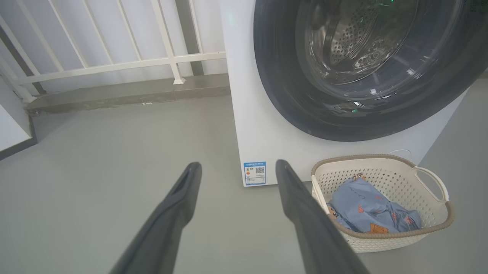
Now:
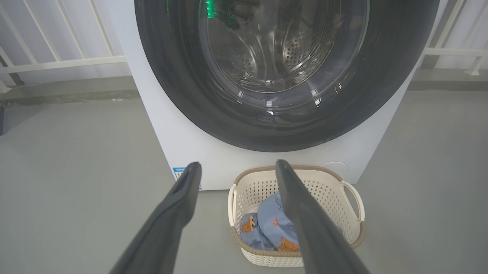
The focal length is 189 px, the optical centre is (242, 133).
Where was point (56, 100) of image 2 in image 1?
[85, 106]
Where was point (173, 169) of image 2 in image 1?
[243, 164]
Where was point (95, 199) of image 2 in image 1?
[159, 200]
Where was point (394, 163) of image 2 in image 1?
[440, 149]
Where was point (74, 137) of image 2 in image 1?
[116, 142]
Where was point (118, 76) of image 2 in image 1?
[141, 81]
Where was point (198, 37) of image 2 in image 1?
[298, 31]
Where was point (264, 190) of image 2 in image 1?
[332, 181]
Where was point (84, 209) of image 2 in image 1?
[150, 211]
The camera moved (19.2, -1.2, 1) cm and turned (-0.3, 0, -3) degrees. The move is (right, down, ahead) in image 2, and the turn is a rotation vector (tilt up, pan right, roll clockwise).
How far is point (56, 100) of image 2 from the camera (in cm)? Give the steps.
Match in image 1: (85, 106)
Lens distortion: too large to triangulate
Depth: about 115.1 cm
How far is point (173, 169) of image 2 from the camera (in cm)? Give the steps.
Match in image 1: (243, 164)
Lens distortion: small
With the camera's turn undone = (243, 164) rotated by (0.3, 0, 3) degrees = (241, 163)
Parallax in x = 241 - 173 = 68 px
Pixels from centre = 241 - 242 = -1 px
Depth = (focal length * move right - pixels from centre * move ahead) / parallax = (189 * 19.2 - (-1) * 1) / 68 = (3628.8 - (-1)) / 68 = 3629.8 / 68 = 53.4 cm
